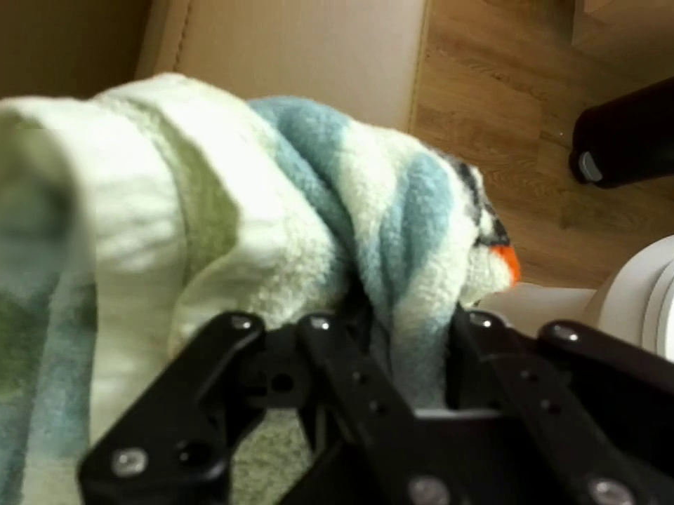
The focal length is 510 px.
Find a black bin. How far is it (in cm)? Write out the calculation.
Pixel: (660, 122)
Edges: (653, 84), (671, 175)
Size in pixels = √((671 − 653)² + (175 − 84)²) = 93 px
Actual size ≈ 19.4 cm
Distance from the camera = focal length × actual size ÷ size in pixels = 510 × 19.4 ÷ 93 = 106.4 cm
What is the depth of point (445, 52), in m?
1.084
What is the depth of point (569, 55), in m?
1.232
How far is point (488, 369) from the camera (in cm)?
10.8
